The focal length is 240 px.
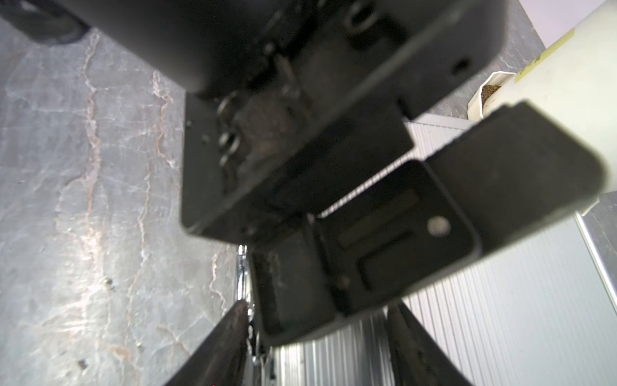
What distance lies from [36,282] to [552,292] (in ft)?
0.882

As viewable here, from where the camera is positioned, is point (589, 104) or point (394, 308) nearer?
point (394, 308)

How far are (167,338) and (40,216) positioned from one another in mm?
88

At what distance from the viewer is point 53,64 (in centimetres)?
15.2

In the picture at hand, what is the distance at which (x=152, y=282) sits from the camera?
131 mm

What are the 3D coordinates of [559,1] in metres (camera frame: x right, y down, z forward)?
(0.414, -0.295, 0.365)

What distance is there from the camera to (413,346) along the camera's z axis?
0.073m

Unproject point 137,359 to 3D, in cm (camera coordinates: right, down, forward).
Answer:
(-8.2, 7.4, 12.1)

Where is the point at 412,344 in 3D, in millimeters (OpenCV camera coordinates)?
(32, 43, 74)

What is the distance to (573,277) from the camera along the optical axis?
138mm

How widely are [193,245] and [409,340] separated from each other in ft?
0.392

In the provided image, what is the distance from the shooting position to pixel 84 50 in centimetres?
16.0

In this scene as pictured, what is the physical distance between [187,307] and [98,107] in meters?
0.128

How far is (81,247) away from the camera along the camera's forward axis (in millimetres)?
128

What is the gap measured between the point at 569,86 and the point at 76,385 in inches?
13.97

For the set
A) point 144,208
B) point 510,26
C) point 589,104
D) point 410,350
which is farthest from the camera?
point 510,26

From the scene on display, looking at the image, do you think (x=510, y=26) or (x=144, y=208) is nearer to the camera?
(x=144, y=208)

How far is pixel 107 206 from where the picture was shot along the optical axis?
0.447 feet

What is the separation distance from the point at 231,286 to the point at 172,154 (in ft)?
0.282

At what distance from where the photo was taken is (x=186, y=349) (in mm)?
127

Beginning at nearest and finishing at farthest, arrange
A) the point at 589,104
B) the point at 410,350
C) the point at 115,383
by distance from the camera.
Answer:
the point at 410,350
the point at 115,383
the point at 589,104

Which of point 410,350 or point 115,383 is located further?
point 115,383

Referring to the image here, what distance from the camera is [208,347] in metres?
0.075
